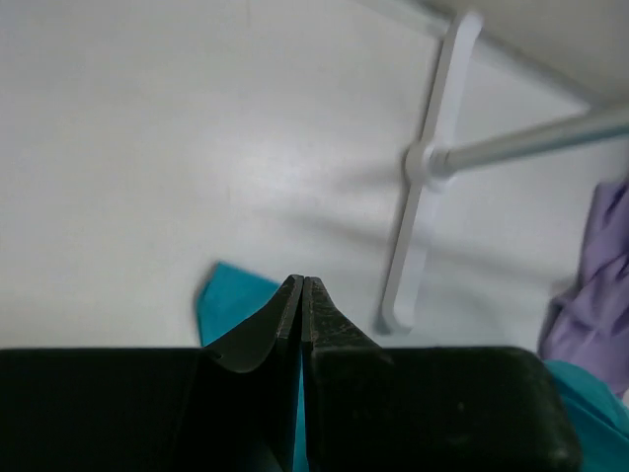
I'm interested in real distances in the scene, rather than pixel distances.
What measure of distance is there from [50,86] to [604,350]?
0.731m

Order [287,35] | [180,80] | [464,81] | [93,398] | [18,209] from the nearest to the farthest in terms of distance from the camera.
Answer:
[93,398] → [18,209] → [180,80] → [287,35] → [464,81]

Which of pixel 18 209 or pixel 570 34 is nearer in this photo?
pixel 18 209

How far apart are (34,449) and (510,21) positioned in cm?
58.6

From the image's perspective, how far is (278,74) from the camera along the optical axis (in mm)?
378

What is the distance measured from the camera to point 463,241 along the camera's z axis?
46.3 centimetres

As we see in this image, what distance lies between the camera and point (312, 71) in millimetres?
392

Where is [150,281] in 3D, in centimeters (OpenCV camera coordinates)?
(-14.0, 3.9, 33.0)

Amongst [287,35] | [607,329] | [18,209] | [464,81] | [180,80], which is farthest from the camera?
[607,329]

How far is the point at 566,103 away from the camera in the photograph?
0.540 metres

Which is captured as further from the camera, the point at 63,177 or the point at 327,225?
the point at 327,225

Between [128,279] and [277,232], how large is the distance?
0.137m

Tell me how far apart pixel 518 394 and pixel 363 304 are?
0.384 meters

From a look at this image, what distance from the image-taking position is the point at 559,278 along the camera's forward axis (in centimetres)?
52.9

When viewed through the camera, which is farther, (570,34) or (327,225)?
(570,34)

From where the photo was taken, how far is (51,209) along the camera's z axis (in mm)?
304

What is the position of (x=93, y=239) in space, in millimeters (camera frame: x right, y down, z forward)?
(-181, 3, 315)

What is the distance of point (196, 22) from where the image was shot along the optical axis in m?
0.349

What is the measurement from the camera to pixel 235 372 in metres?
0.042

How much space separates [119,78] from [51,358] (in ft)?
1.158

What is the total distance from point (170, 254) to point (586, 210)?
22.26 inches

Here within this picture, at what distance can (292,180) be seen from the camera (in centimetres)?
38.1

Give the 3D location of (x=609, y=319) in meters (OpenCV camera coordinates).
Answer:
(0.408, 0.115, 0.522)
